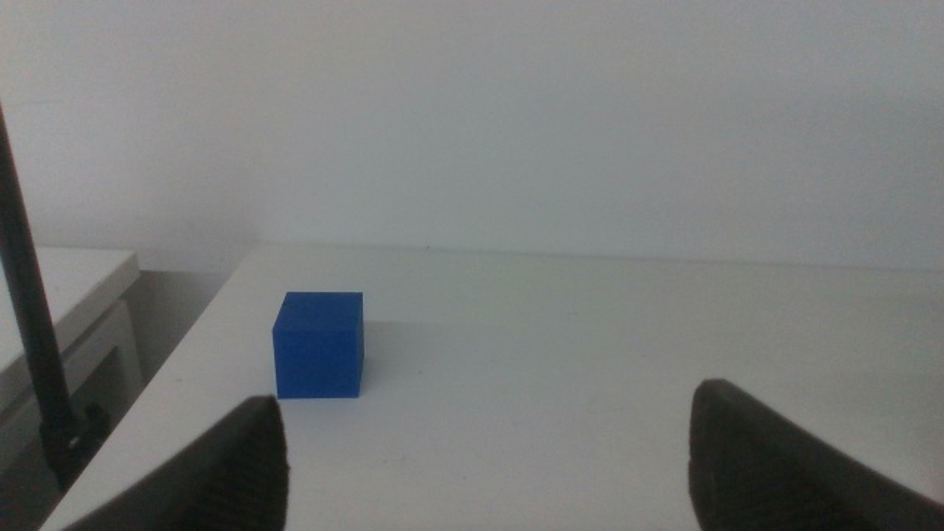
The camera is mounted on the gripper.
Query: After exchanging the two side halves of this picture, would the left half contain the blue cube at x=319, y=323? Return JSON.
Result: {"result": "no"}
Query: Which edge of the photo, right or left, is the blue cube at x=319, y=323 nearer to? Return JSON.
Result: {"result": "left"}
